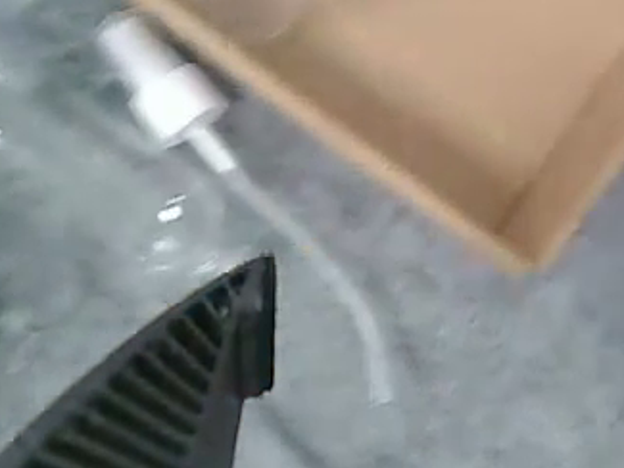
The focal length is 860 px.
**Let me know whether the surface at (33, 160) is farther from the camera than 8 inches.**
Yes

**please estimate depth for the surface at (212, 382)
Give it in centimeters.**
About 10.9 centimeters from the camera.

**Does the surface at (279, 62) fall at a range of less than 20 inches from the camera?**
Yes

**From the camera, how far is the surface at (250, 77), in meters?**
It's roughly 0.231 meters from the lens.

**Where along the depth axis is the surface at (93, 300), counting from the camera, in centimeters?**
I'd estimate 28.9 centimeters.

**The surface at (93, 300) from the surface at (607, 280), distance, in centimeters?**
Somewhere around 17.2 centimeters.

